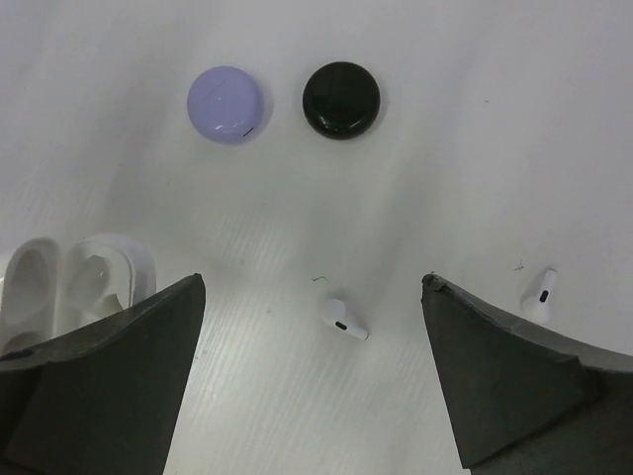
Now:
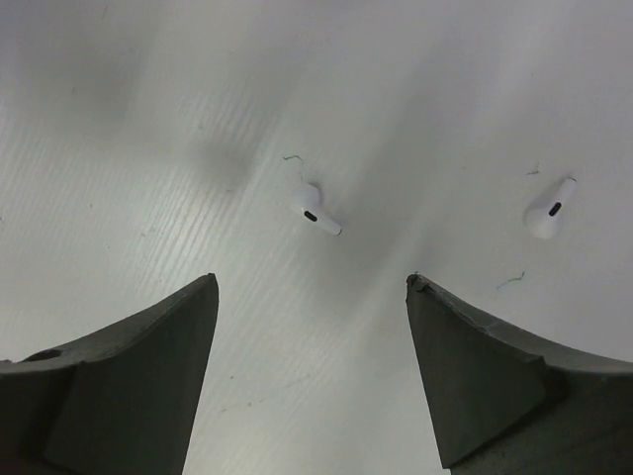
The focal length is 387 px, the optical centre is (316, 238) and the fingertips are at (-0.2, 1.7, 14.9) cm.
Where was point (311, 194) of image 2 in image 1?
[338, 307]
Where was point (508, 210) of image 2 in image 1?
[505, 301]
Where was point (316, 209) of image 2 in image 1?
[345, 319]
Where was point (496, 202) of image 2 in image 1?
[493, 295]
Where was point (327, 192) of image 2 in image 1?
[352, 304]
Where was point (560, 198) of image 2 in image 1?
[546, 286]
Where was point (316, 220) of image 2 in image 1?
[345, 328]
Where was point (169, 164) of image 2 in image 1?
[218, 294]
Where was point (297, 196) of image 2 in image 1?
[327, 310]
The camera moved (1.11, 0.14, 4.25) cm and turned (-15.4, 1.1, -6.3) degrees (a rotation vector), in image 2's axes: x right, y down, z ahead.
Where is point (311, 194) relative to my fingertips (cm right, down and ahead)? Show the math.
Match in image 1: (338, 307)
Lens distortion: small, but the shift is too small to rely on once the turn is undone
Depth by eye: about 20.1 cm
Right of the camera = (x - centre x) * depth / focal length = (311 - 316) * 20.1 / 387 = -0.3 cm
Down from the camera = (y - centre y) * depth / focal length = (194 - 238) * 20.1 / 387 = -2.3 cm
From the fingertips = (right, down, depth) - fingertips = (-0.3, -2.3, 20.1) - (-0.2, 1.7, 14.9) = (-0.1, -4.0, 5.2) cm
Between the fingers? no
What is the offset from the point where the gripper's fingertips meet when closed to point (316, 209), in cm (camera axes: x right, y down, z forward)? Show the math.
Match in image 1: (345, 319)
Lens distortion: small
Corrected for the turn = (345, 319) rotated by (15.4, -1.1, 6.3) degrees = (334, 216)
Disparity in x = 334 - 316 = 18 px
Pixels from centre = 334 - 316 = 18 px
Depth = (focal length * move right - pixels from centre * move ahead) / disparity = (387 * 1.11 - 18 * 4.25) / 18 = (429.57 - 76.5) / 18 = 353.07 / 18 = 19.6 cm
Right of the camera = (x - centre x) * depth / focal length = (316 - 316) * 19.6 / 387 = 0.0 cm
Down from the camera = (y - centre y) * depth / focal length = (209 - 238) * 19.6 / 387 = -1.5 cm
From the fingertips = (right, down, depth) - fingertips = (0.0, -1.5, 19.6) - (-0.2, 1.7, 14.9) = (0.2, -3.2, 4.7) cm
Between the fingers? no
